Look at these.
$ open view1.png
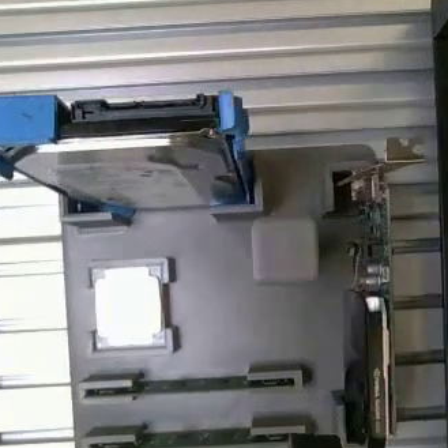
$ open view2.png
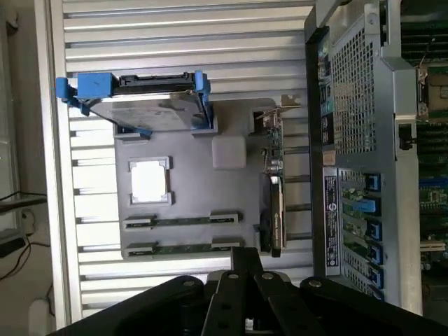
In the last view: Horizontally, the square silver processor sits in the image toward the left.
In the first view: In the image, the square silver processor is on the left.
